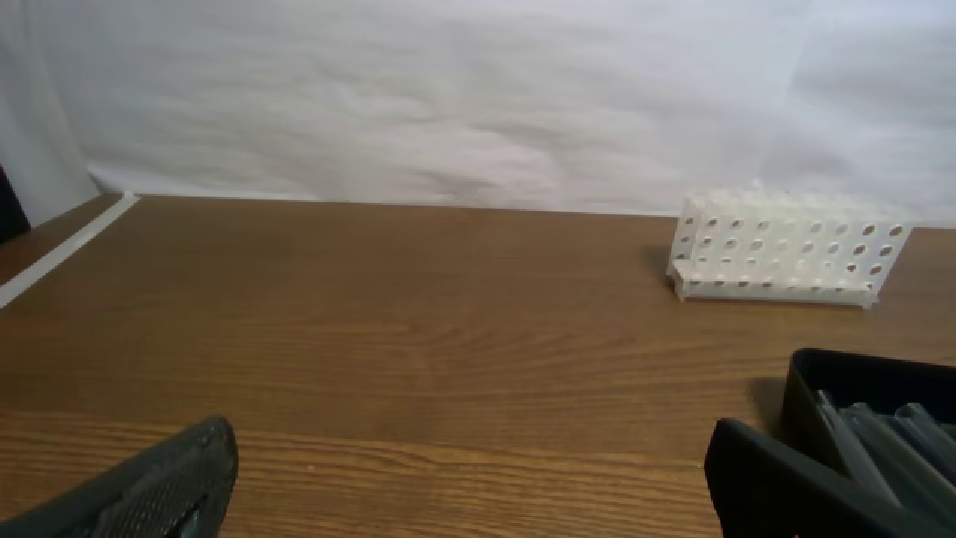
Operator: Ignore everything else; how wide is the white perforated rack (m)?
Robot: Looks like 0.099 m.
Operator: Tell me the distance from the viewpoint to the white perforated rack. (in m)
Robot: Around 0.433 m.
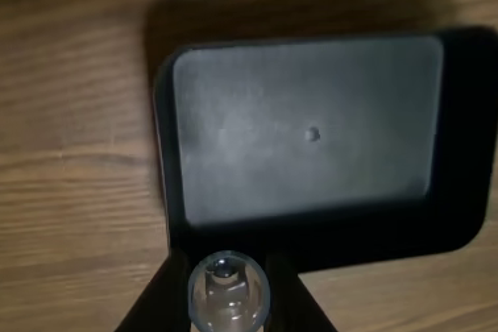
Operator: Ignore everything else; how wide is the black tray (m)?
Robot: Looks like 0.184 m.
Operator: Tell me the distance from the viewpoint to the black tray. (in m)
Robot: Around 0.261 m.
